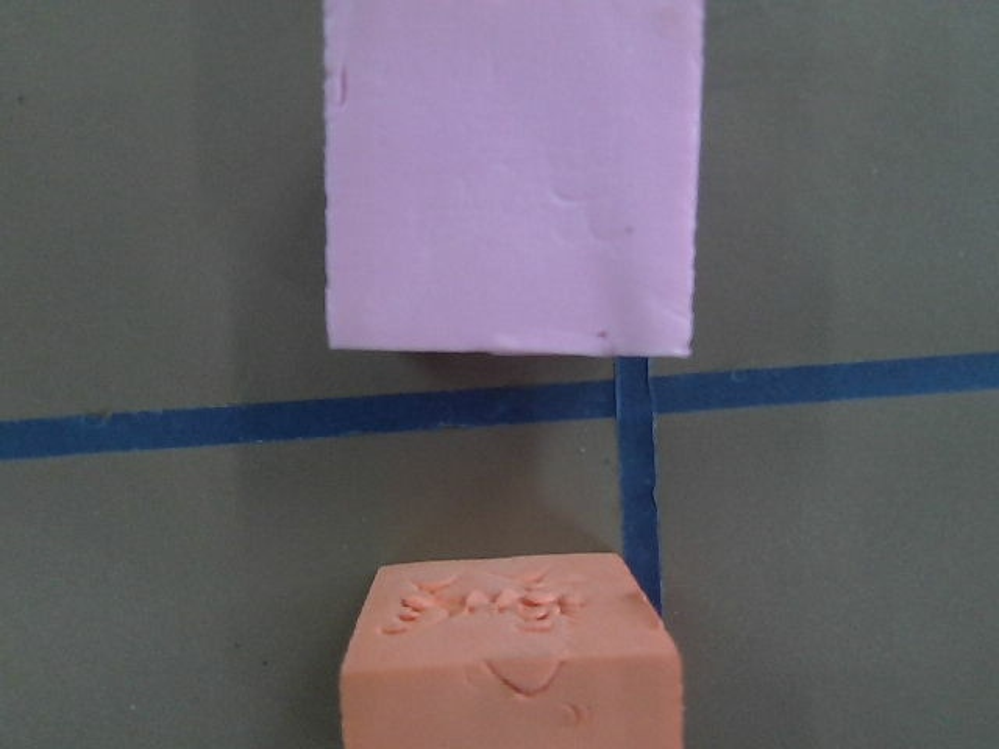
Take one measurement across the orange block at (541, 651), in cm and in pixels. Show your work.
True size ≈ 6.0 cm
Endpoints: (348, 651), (676, 651)
Size in the image = 676 − 348 = 328 px
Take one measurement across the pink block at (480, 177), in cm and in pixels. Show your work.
True size ≈ 6.1 cm
Endpoints: (327, 177), (695, 177)
Size in the image = 695 − 327 = 368 px
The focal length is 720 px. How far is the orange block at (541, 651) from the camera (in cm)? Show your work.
Depth = focal length × true size ÷ size in the image = 720 × 6.0 ÷ 328 = 13.2 cm
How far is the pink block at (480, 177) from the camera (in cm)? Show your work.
Depth = focal length × true size ÷ size in the image = 720 × 6.1 ÷ 368 = 11.9 cm
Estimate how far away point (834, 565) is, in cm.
19.2
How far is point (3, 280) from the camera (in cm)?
17.4
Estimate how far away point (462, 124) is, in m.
0.119
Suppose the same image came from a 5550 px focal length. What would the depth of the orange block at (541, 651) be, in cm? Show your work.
Depth = focal length × true size ÷ size in the image = 5550 × 6.0 ÷ 328 = 101.5 cm
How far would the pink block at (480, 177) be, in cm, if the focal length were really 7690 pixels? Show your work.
Depth = focal length × true size ÷ size in the image = 7690 × 6.1 ÷ 368 = 127.5 cm
